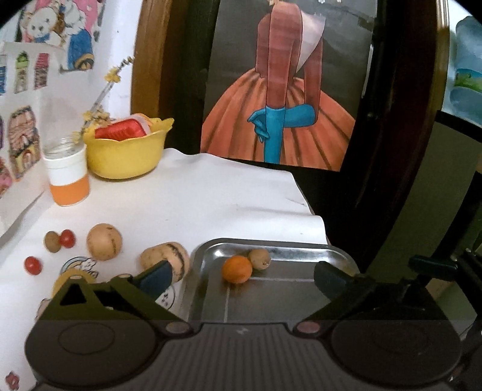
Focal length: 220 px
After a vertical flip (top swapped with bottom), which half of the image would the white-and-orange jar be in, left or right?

left

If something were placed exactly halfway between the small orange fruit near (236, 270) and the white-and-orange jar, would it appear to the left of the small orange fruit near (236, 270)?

yes

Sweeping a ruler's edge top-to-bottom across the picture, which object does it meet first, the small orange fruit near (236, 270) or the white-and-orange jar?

the white-and-orange jar

